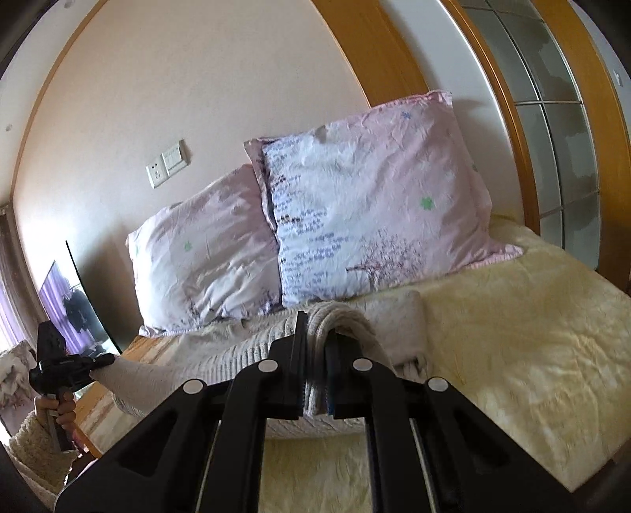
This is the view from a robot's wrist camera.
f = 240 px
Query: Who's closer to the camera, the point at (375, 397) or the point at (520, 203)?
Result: The point at (375, 397).
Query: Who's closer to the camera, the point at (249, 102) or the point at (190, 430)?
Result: The point at (190, 430).
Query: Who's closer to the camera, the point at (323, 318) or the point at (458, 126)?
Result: The point at (323, 318).
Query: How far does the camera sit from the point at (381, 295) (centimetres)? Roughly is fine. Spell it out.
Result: Forty-two centimetres.
